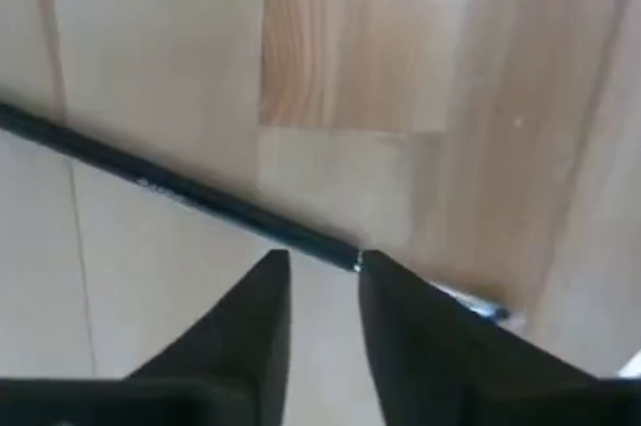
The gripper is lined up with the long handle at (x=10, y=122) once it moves 7.0 cm to the left and 2.5 cm up.
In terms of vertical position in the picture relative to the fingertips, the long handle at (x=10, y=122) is further up.
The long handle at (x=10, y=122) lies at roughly 12.0 cm from the camera.
